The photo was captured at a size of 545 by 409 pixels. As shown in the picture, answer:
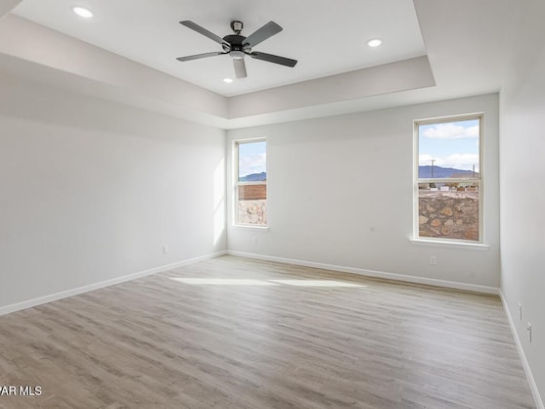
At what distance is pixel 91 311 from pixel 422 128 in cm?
477

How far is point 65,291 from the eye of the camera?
387 cm

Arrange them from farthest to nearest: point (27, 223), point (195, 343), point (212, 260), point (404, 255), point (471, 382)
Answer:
point (212, 260) → point (404, 255) → point (27, 223) → point (195, 343) → point (471, 382)

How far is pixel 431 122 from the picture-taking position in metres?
4.26

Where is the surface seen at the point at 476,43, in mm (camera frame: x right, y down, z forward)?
(1759, -1382, 2546)

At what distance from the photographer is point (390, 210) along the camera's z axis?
4.47 m

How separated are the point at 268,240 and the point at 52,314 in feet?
10.9

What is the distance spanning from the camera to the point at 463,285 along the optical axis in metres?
3.92

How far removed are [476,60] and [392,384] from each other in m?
2.94

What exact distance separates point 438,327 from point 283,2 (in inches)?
129

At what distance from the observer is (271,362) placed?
91.4 inches

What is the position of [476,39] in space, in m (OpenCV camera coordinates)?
(1.71, -1.38, 2.48)

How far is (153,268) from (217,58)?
324 centimetres

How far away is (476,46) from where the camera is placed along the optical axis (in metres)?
2.59

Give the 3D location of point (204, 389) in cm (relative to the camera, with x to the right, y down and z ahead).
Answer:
(-44, 121, 203)

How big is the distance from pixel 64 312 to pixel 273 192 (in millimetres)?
3486

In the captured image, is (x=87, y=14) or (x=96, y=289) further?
(x=96, y=289)

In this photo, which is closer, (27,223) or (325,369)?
(325,369)

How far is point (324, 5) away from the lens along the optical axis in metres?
2.66

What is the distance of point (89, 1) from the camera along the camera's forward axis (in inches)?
106

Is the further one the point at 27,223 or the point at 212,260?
the point at 212,260

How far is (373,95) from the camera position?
12.9 feet

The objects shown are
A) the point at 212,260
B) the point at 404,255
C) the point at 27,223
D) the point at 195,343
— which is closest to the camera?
the point at 195,343
